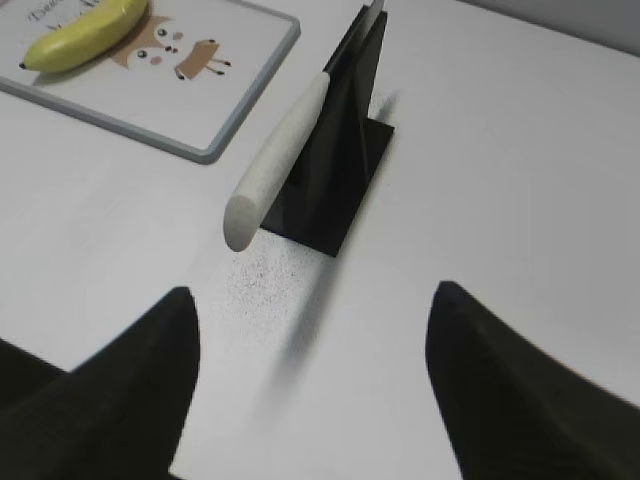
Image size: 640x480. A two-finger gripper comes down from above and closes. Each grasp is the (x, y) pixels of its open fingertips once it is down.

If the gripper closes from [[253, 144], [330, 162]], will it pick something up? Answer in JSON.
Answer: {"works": true}

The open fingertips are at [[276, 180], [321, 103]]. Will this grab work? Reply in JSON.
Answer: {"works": false, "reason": "too_narrow"}

